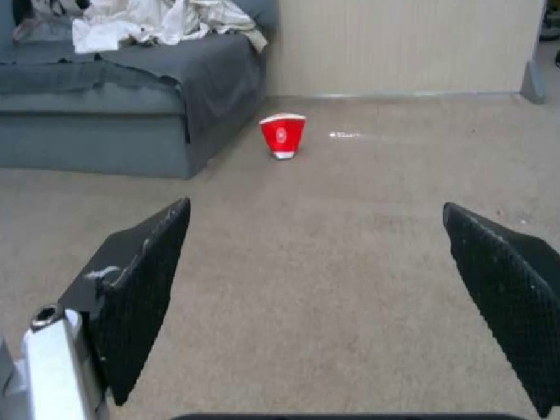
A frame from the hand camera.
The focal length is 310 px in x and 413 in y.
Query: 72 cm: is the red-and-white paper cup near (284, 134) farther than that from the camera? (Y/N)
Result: Y
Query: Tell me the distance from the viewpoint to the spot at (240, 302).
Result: 54.1 cm
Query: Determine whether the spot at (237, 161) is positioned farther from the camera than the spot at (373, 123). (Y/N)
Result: N
